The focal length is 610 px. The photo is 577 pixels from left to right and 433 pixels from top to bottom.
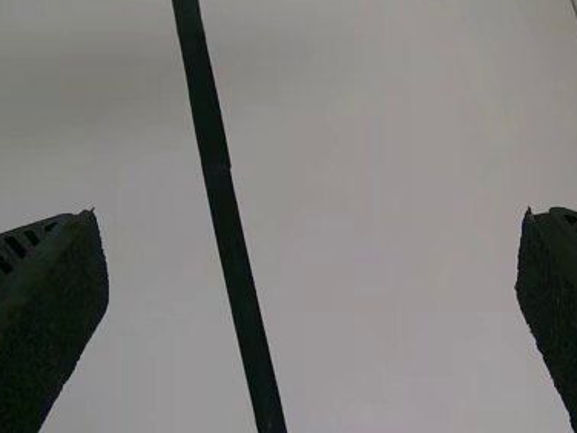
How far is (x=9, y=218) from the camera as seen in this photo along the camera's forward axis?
0.410 metres

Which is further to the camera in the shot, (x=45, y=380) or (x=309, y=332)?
(x=309, y=332)

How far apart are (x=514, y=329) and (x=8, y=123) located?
375 millimetres

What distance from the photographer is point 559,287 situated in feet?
0.301

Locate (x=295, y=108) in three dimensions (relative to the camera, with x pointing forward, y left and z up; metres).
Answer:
(0.438, -0.005, 0.079)

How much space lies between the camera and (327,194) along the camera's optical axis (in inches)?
16.77

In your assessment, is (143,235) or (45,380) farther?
(143,235)

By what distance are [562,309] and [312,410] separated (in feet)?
1.067

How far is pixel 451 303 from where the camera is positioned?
0.415m

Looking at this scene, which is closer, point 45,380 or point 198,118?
point 45,380

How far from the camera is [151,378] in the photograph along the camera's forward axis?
0.394 m

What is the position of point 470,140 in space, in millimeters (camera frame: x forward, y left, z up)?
(441, -137, 57)

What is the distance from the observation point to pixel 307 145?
1.421ft

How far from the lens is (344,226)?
0.422 meters

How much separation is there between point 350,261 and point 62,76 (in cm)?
23.8

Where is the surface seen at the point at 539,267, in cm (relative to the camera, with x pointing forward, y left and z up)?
(10.1, -4.3, -0.9)

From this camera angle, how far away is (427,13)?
462 mm

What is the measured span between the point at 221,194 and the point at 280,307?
8.7 cm

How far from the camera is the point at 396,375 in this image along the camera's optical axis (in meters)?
0.403

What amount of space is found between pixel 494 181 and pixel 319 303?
0.519ft

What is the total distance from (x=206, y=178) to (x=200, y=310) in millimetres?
89
